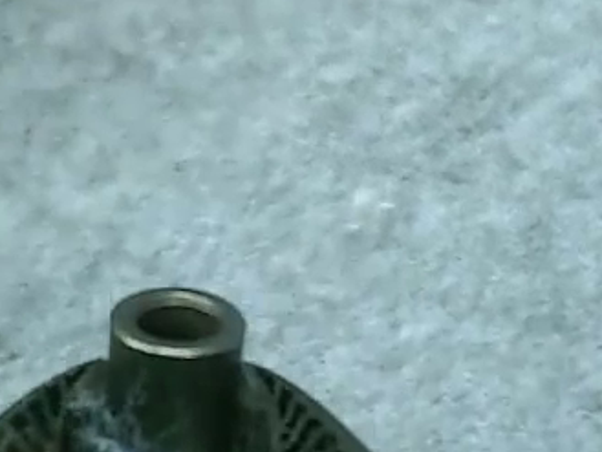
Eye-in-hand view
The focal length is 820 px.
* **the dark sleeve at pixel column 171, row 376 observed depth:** 4 inches.
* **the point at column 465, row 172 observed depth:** 7 inches.
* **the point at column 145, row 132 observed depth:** 8 inches.
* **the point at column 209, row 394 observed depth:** 4 inches.
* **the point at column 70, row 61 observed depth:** 8 inches.
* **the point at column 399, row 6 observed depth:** 7 inches.
